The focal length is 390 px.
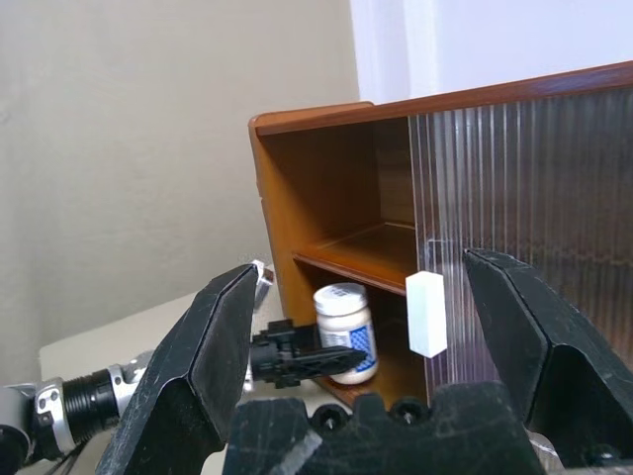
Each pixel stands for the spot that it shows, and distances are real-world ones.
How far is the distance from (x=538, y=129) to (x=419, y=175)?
68 millimetres

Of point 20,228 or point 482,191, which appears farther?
point 20,228

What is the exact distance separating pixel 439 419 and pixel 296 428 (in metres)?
0.022

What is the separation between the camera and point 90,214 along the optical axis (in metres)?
0.700

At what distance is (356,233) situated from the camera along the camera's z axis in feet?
1.578

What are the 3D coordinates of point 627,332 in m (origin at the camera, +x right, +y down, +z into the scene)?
(0.152, 0.045, 0.186)

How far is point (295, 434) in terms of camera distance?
60 millimetres

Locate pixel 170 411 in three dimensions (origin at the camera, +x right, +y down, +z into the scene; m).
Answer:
(-0.024, 0.030, 0.067)

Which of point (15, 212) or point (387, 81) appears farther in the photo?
point (387, 81)

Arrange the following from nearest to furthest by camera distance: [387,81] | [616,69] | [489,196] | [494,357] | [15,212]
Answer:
[494,357]
[616,69]
[489,196]
[15,212]
[387,81]

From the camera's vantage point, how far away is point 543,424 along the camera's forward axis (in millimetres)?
72

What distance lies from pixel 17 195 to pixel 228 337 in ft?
2.397

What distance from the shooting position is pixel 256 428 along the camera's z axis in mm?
60

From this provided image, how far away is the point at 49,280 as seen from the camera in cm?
68.1

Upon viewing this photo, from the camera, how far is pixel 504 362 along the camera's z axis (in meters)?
0.083

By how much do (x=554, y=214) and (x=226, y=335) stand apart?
0.187m

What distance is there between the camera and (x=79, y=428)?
0.949 ft

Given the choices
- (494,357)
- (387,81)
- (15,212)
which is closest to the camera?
(494,357)

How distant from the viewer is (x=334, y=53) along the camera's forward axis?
910mm

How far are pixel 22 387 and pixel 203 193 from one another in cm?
54.5

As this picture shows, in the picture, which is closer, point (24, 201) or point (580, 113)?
point (580, 113)

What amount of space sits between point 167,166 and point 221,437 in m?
0.751

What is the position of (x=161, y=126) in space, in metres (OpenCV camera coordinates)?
(-0.287, -0.215, 0.739)
